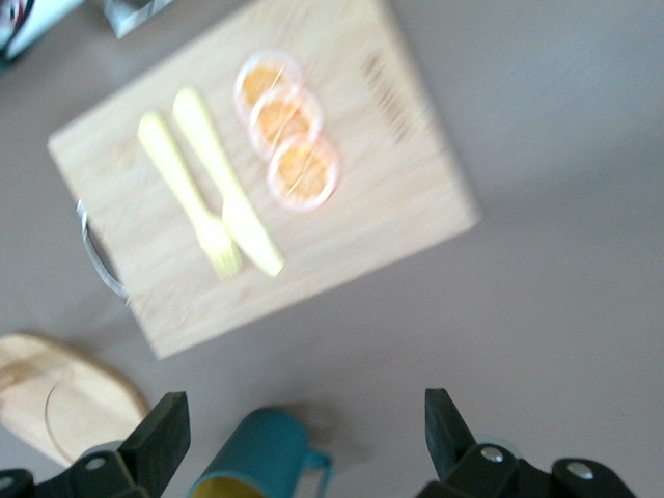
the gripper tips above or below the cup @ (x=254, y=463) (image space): above
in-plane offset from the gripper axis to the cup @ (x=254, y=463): left by 5.3 centimetres; down by 13.1 centimetres
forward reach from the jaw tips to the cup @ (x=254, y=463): 14.7 centimetres
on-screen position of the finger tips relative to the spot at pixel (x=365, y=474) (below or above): above
